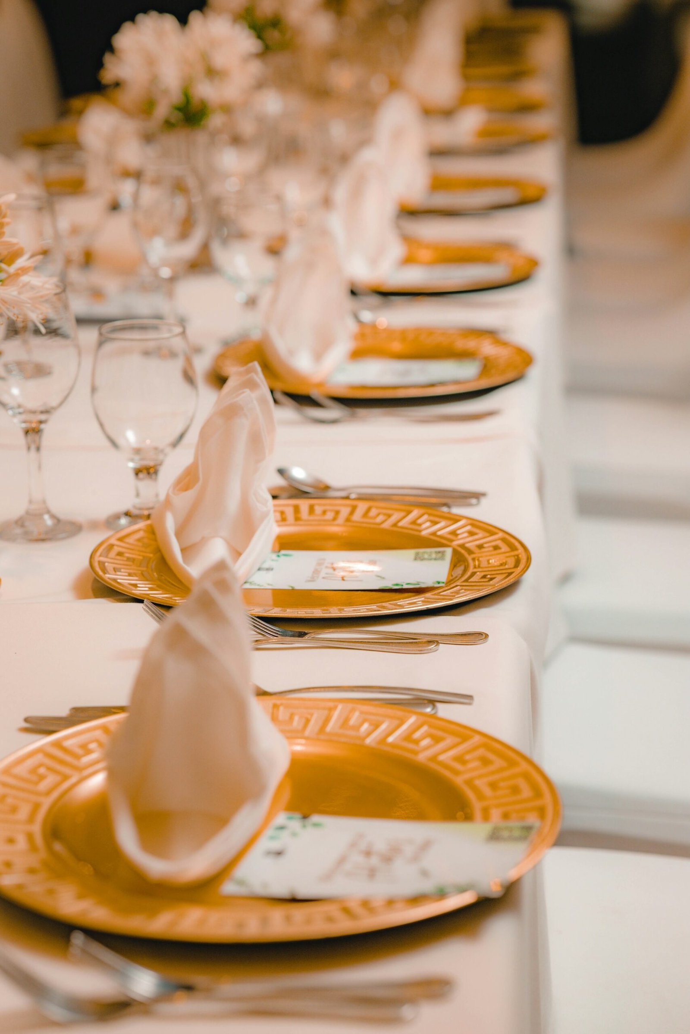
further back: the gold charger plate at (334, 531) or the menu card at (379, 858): The gold charger plate.
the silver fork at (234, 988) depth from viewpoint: 994 mm.
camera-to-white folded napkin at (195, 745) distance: 1100 mm.
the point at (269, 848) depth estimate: 1097 mm.
